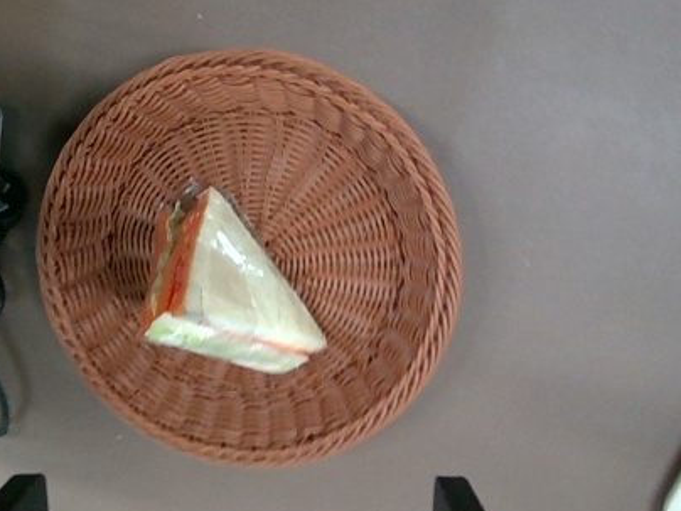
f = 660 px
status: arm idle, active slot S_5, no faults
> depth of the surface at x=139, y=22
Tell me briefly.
Roughly 45.4 centimeters from the viewpoint.
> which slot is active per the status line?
S_5
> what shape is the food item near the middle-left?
It's a triangular wedge.
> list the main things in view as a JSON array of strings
["wicker basket", "wrapped sandwich", "grey surface", "black gripper fingers", "dark objects at left edge", "pale object at bottom right corner"]
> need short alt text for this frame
A wrapped sandwich sits in a woven basket on a grey surface.
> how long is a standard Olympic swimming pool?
An Olympic pool is 50 metres long.
